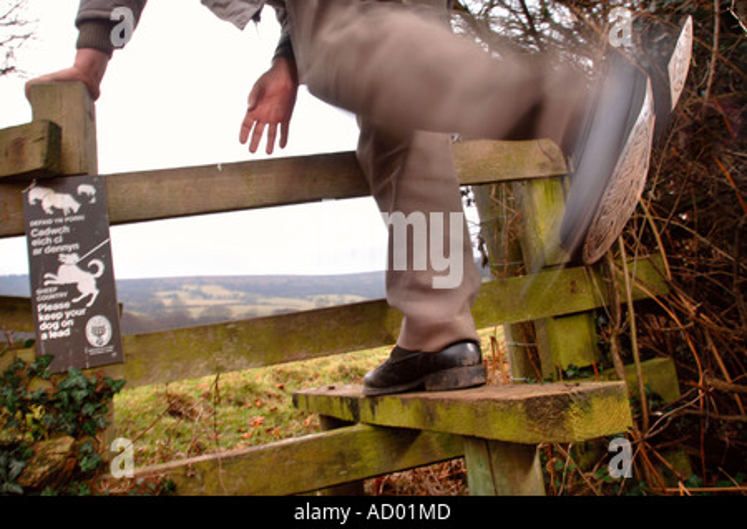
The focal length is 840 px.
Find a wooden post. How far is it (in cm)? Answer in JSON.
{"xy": [72, 153], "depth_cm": 199.2}
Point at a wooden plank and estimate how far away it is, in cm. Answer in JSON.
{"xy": [487, 412], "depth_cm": 151.1}
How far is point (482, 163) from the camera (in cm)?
227.0
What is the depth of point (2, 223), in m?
1.967
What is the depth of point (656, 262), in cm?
251.3
